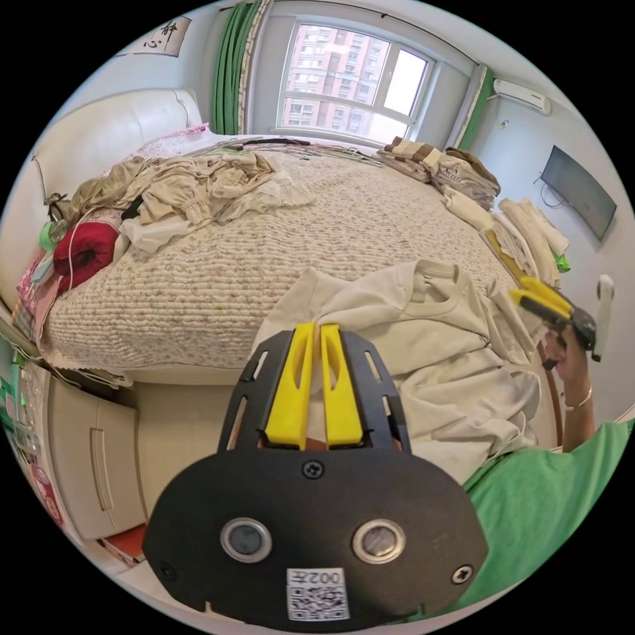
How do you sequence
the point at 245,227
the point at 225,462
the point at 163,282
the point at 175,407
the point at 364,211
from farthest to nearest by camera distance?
the point at 175,407 > the point at 364,211 > the point at 245,227 > the point at 163,282 > the point at 225,462

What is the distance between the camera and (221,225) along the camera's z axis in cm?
29.0

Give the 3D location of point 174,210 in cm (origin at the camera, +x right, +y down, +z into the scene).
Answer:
(-26.1, -20.1, 23.5)

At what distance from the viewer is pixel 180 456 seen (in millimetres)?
483

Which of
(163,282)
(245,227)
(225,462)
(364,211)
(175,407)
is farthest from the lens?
(175,407)

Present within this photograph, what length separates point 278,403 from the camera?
7.0 centimetres

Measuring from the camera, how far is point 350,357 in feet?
0.30

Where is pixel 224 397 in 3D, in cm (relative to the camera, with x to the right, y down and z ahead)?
(-37.6, 28.7, 63.9)

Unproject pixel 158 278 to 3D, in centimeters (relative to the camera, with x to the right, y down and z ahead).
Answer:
(-23.1, -6.3, 20.1)

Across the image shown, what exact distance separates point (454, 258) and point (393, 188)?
1.389 ft

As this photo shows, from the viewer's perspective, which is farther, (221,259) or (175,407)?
(175,407)

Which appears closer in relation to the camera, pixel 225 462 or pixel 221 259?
pixel 225 462

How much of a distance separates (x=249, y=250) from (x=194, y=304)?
0.364 feet

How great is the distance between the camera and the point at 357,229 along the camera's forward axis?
1.120 ft

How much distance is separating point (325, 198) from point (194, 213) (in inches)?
11.85

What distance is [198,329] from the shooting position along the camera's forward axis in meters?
0.23

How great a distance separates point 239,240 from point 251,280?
0.08 meters

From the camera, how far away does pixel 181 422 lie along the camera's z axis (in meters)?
0.55

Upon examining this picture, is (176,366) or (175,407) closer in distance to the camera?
(176,366)

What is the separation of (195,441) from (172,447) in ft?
0.39

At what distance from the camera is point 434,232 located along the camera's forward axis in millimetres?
420

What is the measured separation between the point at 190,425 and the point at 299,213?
0.80 metres

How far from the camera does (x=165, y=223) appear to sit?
0.719 ft
